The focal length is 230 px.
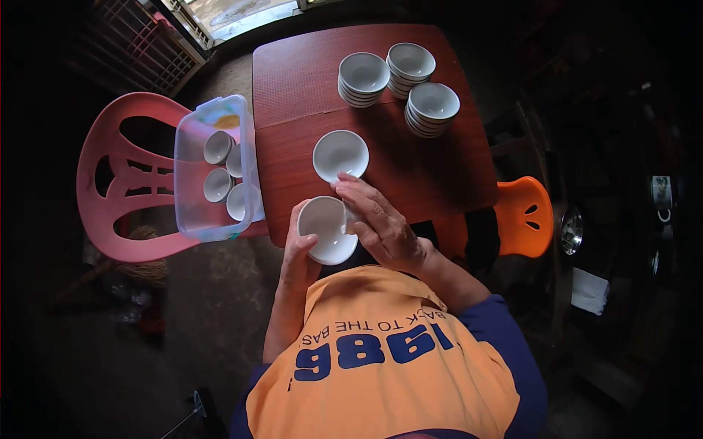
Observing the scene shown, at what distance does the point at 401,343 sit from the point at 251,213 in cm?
36.0

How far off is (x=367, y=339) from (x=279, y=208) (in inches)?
13.26

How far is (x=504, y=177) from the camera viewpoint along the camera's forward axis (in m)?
0.872

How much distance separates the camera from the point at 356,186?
0.259 meters

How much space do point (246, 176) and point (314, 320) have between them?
12.20 inches

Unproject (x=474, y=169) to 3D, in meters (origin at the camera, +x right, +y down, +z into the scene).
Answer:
(0.301, -0.108, 0.464)

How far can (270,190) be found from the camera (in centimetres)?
48.3

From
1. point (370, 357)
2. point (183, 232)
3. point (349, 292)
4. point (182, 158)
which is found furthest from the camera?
point (182, 158)

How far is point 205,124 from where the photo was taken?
1.646 feet

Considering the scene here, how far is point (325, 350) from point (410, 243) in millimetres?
178

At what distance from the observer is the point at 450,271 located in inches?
12.34

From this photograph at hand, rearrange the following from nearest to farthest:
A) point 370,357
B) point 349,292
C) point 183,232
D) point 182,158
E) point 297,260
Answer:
1. point 370,357
2. point 297,260
3. point 349,292
4. point 183,232
5. point 182,158

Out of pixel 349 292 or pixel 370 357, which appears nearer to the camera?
pixel 370 357

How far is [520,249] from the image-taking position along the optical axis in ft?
2.048

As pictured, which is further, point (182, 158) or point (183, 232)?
point (182, 158)

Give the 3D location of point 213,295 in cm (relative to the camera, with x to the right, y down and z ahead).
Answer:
(-71.5, 43.1, 99.4)

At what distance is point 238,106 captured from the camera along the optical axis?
1.412 ft

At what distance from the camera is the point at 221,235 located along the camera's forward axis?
44.1 centimetres

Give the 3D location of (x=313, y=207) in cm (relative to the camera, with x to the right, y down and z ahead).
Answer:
(-5.3, -1.2, 34.6)

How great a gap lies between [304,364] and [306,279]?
0.455 feet

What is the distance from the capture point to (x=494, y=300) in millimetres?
321

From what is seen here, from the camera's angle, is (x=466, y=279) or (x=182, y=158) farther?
(x=182, y=158)

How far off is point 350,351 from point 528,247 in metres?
0.732
